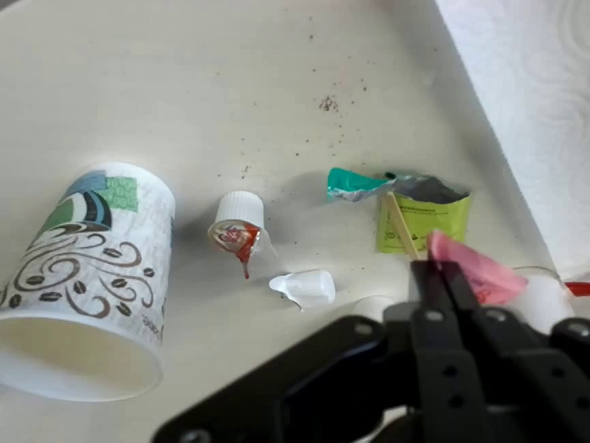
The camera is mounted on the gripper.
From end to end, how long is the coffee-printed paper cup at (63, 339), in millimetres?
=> Estimated 127 millimetres.
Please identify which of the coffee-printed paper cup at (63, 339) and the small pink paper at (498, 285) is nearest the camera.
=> The small pink paper, by the look of it.
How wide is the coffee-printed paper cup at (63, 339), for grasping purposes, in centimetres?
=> 7.9 centimetres or so.
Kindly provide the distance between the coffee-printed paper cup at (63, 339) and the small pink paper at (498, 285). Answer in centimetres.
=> Looks like 19.6 centimetres.
